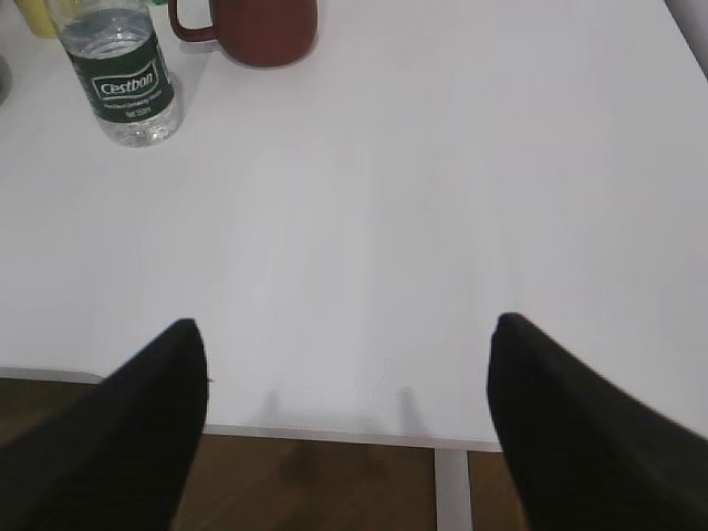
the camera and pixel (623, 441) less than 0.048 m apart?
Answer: no
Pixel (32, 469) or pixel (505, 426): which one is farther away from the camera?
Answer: pixel (505, 426)
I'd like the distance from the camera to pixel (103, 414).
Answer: 0.082 m
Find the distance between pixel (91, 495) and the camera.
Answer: 0.071 m
